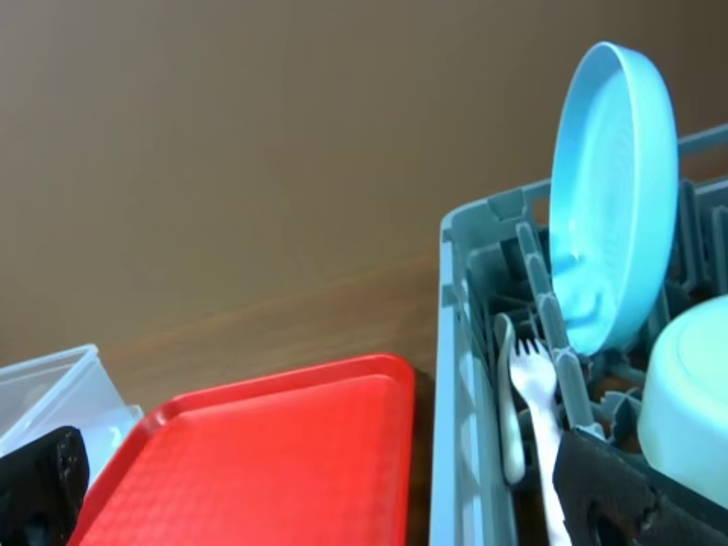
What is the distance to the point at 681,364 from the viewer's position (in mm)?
215

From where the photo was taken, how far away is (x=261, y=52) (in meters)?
0.538

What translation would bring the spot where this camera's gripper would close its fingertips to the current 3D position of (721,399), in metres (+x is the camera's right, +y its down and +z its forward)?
(0.143, 0.013, 0.102)

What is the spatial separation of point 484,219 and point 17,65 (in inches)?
23.19

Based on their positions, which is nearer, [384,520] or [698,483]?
[698,483]

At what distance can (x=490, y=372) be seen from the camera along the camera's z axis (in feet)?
1.202

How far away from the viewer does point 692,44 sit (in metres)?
0.502

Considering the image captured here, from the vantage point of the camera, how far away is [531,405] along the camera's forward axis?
296mm

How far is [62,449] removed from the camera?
82 millimetres

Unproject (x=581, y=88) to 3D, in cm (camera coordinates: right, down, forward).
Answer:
(14.5, -12.4, 34.2)

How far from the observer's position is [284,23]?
1.715 feet

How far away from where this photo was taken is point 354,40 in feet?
1.721

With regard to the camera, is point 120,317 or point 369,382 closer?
point 369,382

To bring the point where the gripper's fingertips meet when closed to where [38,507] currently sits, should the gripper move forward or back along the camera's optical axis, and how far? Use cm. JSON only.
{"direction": "back", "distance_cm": 2.0}

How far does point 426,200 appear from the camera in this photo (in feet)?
1.972

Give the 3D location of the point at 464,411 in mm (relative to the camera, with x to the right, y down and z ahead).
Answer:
(49, 69, 248)

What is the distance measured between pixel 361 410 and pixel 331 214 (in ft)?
0.946

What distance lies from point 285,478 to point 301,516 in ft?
0.137

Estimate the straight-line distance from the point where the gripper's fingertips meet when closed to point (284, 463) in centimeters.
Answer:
31.6

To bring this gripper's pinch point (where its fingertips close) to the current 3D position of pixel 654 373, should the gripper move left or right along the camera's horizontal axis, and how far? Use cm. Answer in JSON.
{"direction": "right", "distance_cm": 13.4}

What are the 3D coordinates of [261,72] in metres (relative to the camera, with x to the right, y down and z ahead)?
(-0.117, -0.228, 0.548)

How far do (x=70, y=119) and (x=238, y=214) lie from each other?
0.246 metres

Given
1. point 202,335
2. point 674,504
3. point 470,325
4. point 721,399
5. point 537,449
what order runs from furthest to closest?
point 202,335 → point 470,325 → point 537,449 → point 721,399 → point 674,504

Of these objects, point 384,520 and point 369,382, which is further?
point 369,382

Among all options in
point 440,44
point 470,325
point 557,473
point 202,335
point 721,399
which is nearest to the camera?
point 557,473

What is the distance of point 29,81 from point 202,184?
9.80 inches

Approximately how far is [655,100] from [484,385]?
0.184m
